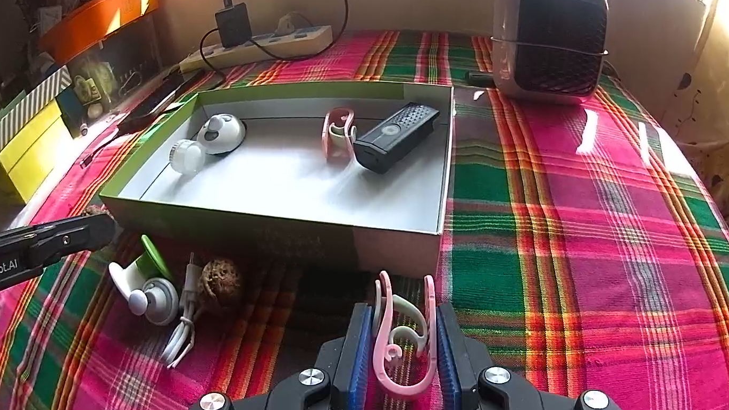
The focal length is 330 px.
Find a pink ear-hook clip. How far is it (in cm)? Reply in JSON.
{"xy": [337, 130], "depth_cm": 22.6}
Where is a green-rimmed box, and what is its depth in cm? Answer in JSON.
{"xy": [273, 198], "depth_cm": 20.1}
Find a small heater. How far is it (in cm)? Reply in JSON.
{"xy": [550, 20], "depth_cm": 21.9}
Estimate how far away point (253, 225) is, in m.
0.148
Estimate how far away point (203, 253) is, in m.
0.173
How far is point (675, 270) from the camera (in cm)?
15.6
